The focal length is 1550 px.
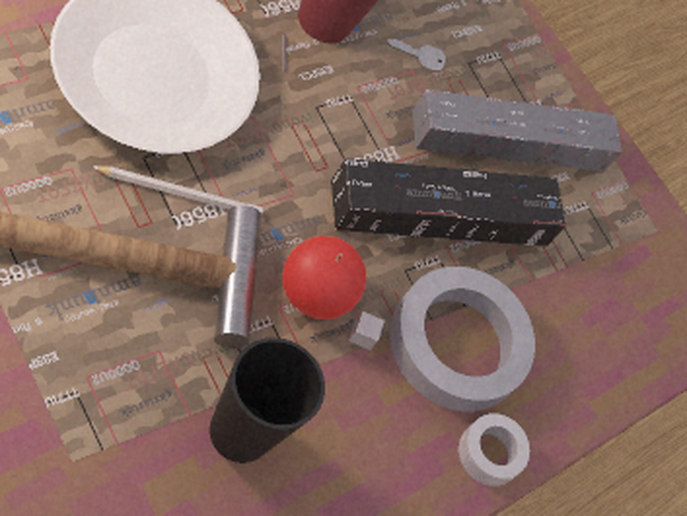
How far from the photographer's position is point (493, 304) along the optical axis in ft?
4.112

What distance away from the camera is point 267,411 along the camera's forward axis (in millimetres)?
1157

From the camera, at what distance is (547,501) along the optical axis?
6.342ft

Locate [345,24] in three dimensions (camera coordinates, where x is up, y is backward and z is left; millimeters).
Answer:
(198, -1312, -2)

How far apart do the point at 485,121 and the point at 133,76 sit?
29.7cm

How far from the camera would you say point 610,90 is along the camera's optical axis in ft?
7.453

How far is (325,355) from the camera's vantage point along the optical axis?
47.54 inches

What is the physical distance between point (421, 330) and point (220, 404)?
19.2 centimetres

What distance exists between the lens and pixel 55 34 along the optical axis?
123.0 centimetres

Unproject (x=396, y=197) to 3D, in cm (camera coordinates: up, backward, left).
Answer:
(4.8, -124.7, -4.2)

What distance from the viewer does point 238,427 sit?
108.4 cm

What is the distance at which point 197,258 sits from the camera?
46.45 inches

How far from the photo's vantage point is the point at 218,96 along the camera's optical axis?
1272 millimetres

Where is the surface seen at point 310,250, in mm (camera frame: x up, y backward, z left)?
(6, -1182, 25)

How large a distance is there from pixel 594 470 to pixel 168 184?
940mm
